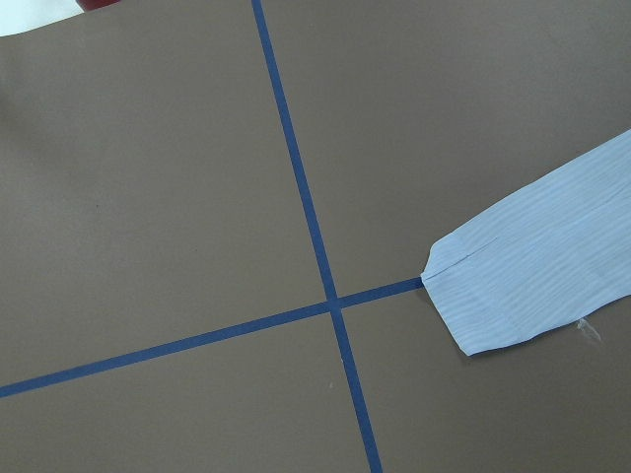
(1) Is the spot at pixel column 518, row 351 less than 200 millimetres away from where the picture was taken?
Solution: Nope
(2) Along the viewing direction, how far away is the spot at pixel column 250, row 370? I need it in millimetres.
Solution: 415 millimetres
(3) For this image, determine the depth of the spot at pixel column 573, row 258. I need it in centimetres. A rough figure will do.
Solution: 41 centimetres
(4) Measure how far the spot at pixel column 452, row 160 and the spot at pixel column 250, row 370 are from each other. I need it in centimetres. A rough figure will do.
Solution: 27 centimetres
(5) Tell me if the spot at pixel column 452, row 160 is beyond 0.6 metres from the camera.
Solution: Nope
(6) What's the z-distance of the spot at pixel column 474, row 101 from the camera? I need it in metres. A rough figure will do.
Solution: 0.45 metres
